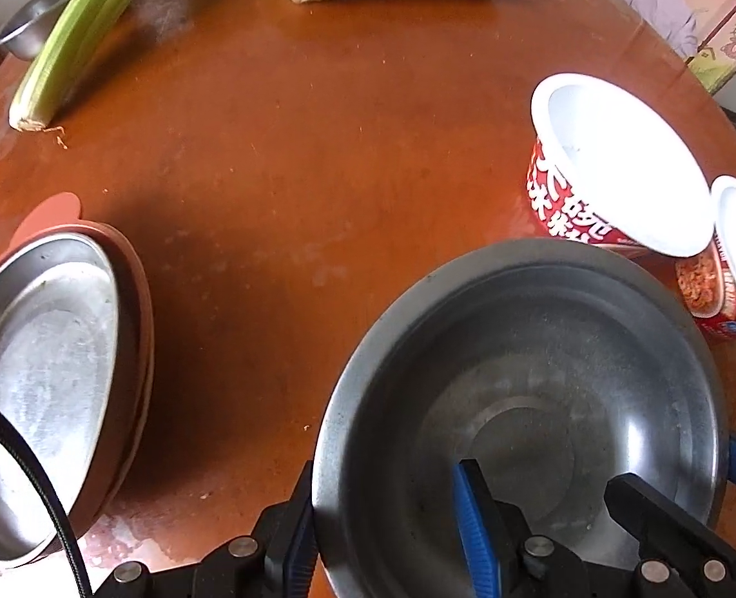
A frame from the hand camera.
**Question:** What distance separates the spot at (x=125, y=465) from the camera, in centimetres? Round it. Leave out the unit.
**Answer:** 11

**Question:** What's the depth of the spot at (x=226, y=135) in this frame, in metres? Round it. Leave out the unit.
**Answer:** 0.20

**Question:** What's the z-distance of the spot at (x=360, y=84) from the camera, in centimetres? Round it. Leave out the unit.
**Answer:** 22

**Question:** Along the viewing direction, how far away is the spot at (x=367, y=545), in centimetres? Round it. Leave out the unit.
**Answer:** 10

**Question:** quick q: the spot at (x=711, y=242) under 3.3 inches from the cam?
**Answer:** no

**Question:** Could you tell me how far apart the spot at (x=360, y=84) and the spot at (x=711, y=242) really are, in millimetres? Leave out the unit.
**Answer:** 215

